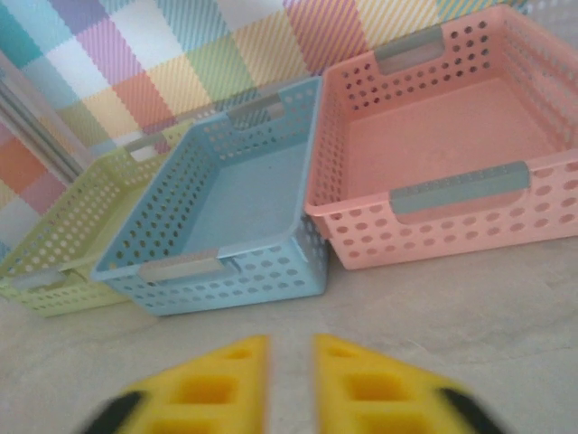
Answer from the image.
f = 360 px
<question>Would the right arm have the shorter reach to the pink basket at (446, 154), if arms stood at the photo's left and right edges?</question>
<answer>Yes</answer>
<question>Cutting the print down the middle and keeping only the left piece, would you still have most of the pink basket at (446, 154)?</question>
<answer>No</answer>
